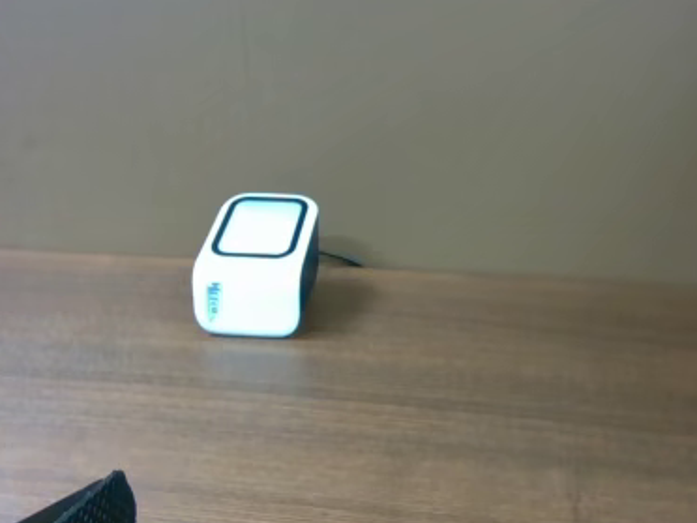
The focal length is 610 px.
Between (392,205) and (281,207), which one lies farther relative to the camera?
(392,205)

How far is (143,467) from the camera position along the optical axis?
0.378 metres

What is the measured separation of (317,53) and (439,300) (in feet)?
0.827

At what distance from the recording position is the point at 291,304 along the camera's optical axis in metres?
0.501

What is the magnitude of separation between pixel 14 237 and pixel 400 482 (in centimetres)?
55.9

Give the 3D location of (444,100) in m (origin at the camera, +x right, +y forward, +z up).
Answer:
(0.090, 0.560, 0.148)

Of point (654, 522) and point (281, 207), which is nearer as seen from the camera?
point (654, 522)

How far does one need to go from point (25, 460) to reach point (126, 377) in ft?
0.302

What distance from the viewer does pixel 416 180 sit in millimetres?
596

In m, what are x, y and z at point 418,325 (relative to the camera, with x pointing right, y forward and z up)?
(0.062, 0.526, -0.056)

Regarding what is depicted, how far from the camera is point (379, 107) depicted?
575mm

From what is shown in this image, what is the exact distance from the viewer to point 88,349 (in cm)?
51.0

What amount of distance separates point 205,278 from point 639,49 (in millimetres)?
417

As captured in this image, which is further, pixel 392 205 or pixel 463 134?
pixel 392 205

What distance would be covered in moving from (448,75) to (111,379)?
37.7cm

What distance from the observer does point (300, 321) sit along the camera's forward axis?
0.537 meters

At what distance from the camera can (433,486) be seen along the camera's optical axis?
0.347 meters

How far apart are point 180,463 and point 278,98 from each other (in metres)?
0.351

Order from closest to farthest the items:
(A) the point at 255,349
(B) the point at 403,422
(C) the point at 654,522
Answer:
1. (C) the point at 654,522
2. (B) the point at 403,422
3. (A) the point at 255,349

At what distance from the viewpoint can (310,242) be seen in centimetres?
52.6

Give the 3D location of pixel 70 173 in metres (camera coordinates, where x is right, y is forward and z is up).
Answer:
(-0.283, 0.670, 0.090)

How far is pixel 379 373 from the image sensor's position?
0.457m

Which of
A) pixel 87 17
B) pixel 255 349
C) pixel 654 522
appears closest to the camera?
pixel 654 522
